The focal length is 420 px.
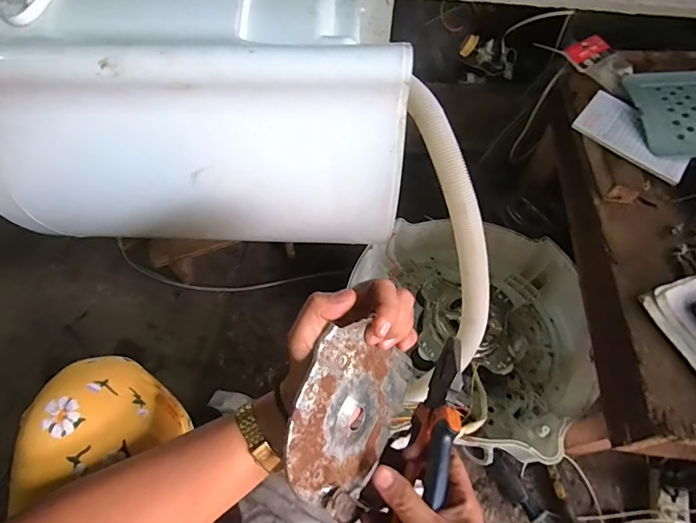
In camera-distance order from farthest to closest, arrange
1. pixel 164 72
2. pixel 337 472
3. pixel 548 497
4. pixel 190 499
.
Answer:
1. pixel 548 497
2. pixel 164 72
3. pixel 337 472
4. pixel 190 499

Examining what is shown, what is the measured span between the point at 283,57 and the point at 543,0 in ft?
1.793

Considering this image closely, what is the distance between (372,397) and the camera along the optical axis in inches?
13.13

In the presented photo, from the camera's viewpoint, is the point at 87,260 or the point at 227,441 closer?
the point at 227,441

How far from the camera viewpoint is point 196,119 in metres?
0.474

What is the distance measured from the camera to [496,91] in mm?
848

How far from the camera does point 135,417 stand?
34.2 cm

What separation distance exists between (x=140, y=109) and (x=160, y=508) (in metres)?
0.403

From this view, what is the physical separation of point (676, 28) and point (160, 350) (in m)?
1.126

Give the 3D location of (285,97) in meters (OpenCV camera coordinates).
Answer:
(-0.072, -0.185, 0.466)

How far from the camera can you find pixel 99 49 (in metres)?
0.429

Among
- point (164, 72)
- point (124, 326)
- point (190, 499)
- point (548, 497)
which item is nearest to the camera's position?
point (190, 499)

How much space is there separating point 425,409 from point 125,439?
0.252m

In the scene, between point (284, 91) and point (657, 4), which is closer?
point (284, 91)

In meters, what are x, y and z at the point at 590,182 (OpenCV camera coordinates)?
(0.344, -0.115, 0.634)

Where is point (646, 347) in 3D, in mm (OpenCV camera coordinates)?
(334, 96, 513)

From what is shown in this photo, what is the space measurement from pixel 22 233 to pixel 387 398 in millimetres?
989

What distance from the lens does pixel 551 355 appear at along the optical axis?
805 mm

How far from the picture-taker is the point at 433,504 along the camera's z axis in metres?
0.329

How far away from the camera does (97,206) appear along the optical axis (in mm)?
586

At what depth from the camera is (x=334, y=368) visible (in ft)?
0.966

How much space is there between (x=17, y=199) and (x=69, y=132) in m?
0.166

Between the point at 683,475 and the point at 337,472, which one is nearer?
the point at 337,472
